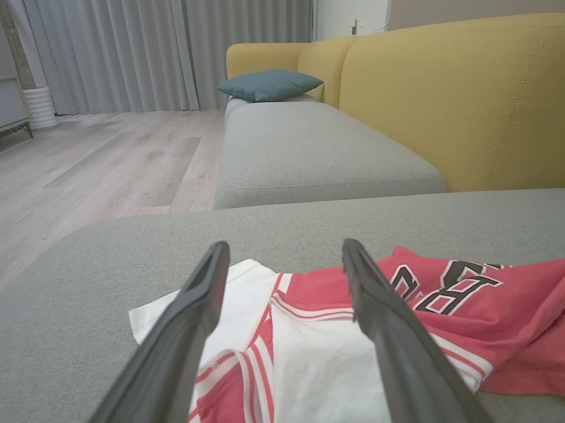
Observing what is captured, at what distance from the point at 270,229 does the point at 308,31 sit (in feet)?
11.909

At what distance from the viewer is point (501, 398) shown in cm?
19.2

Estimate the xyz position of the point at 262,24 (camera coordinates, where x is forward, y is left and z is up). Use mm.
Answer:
(3263, 227, 2089)

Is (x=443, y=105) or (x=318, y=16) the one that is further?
(x=318, y=16)

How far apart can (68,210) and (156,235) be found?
1.159 metres

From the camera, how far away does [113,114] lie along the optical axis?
3314 mm

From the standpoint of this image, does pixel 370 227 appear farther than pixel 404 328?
Yes

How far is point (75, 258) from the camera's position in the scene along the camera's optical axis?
0.362 m

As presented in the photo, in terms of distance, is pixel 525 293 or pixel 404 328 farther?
pixel 525 293

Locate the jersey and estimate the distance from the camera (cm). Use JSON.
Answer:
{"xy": [335, 352], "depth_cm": 18.2}

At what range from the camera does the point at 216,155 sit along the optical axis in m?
1.909

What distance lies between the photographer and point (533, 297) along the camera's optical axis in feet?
0.683

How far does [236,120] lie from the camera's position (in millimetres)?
1191

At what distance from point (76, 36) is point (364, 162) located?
381.5cm

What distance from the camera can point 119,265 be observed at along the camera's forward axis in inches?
13.29

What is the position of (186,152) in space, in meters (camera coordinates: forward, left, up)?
(1.984, 0.653, 0.404)

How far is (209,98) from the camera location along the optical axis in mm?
3548

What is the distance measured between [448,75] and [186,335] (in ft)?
2.909
